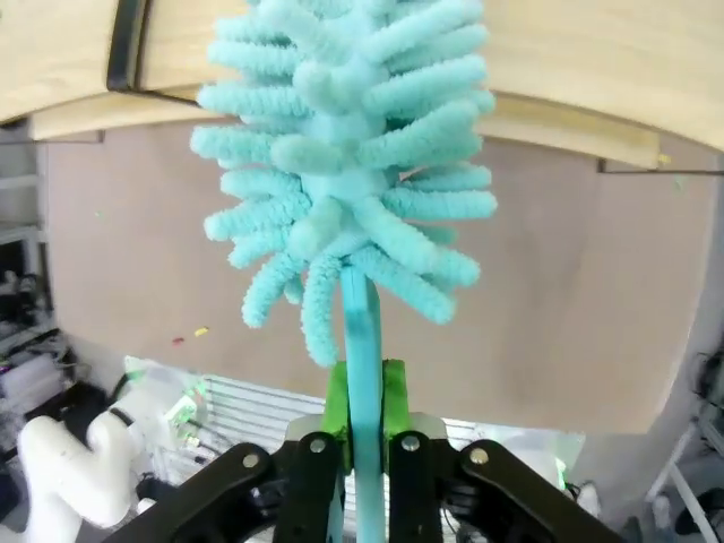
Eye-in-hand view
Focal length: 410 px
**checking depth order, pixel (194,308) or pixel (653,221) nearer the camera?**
pixel (653,221)

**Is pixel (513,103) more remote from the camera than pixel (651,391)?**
no

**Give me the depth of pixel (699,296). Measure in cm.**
~47.3 centimetres

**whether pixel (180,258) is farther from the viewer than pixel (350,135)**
yes

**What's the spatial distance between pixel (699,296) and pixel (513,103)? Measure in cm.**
~44.5 centimetres

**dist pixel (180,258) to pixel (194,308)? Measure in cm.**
~8.6 centimetres

